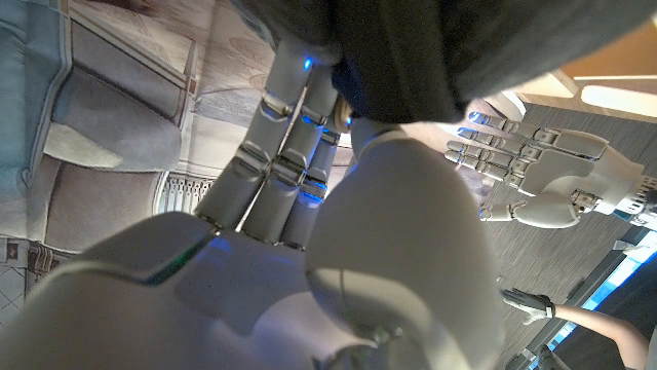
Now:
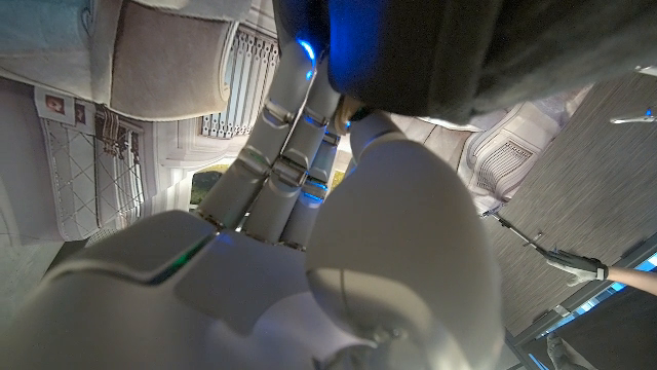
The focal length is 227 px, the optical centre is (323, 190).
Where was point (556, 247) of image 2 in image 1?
[515, 289]
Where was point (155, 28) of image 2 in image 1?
[91, 181]
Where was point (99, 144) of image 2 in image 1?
[30, 275]
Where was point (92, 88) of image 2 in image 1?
[28, 228]
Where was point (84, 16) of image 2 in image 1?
[24, 173]
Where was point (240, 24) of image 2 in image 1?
[170, 172]
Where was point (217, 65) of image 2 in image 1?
[150, 204]
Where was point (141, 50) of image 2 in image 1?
[77, 198]
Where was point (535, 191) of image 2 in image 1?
[489, 235]
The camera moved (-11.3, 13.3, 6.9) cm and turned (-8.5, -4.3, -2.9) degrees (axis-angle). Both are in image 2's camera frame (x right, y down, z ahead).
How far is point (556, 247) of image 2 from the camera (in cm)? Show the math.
Same point in image 1: (515, 289)
Lens distortion: small, but non-square pixels can throw off triangulation
Depth by eye ≈ 155.5 cm
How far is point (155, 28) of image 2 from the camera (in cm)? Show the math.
Same point in image 1: (91, 181)
Lens distortion: small, but non-square pixels can throw off triangulation
Depth by eye ≈ 34.3 cm
